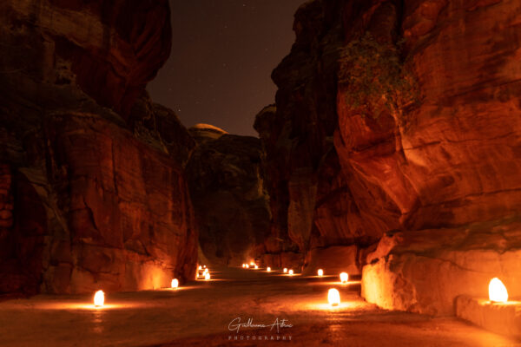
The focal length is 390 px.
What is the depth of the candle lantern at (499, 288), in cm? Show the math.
Edges: (497, 277), (497, 302)
True size: about 33.9 cm
Size in the image = 302 - 277 = 25 px
Distance = focal length * true size / size in the image = 390 * 33.9 / 25 = 528.8 cm
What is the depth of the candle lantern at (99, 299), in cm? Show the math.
Edges: (99, 289), (99, 307)
True size: about 41.4 cm
Size in the image = 307 - 289 = 18 px
Distance = focal length * true size / size in the image = 390 * 41.4 / 18 = 897.0 cm
